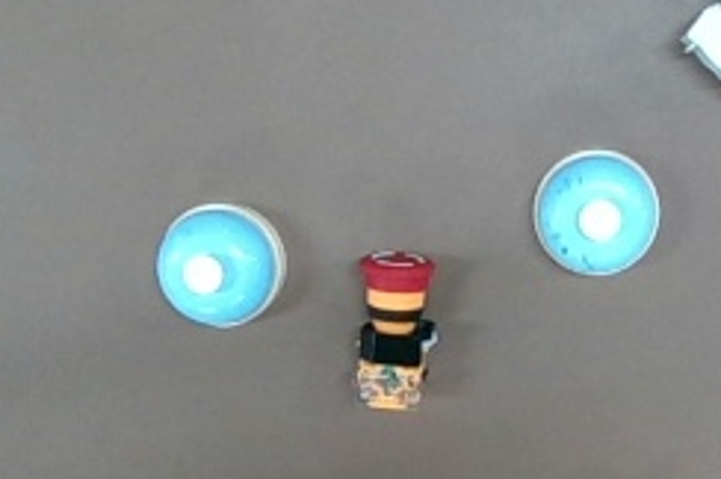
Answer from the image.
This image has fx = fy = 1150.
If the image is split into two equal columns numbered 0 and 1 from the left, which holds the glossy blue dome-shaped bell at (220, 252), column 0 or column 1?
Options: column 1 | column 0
column 0
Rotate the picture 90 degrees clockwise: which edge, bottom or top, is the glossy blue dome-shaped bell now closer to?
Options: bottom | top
top
